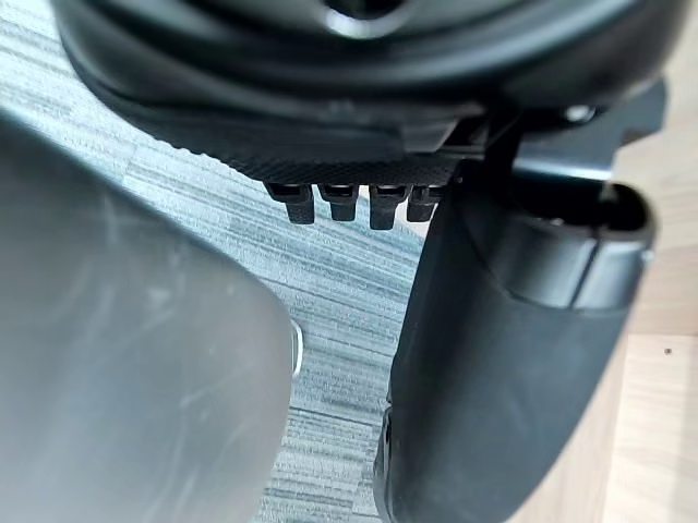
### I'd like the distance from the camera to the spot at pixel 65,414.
6.2cm

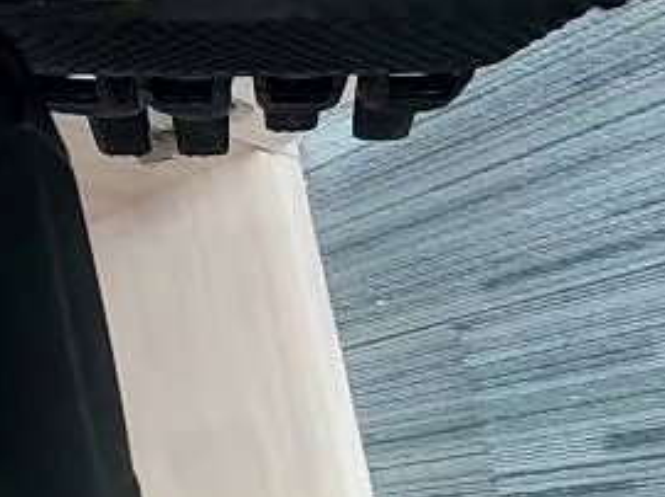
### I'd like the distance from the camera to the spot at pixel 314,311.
69.5cm

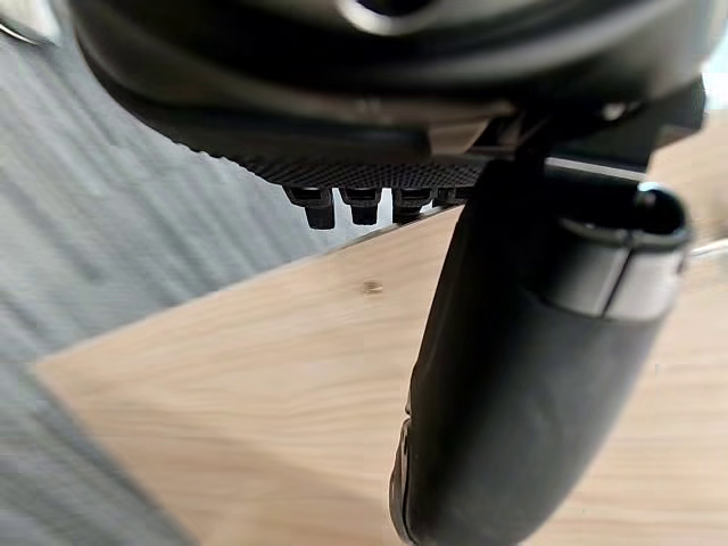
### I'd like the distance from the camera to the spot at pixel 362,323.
24.4cm

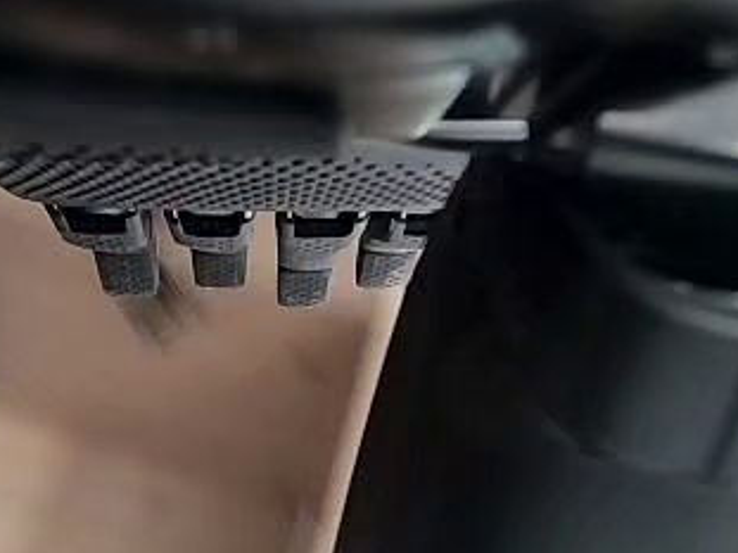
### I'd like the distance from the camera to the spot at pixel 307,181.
8.3cm

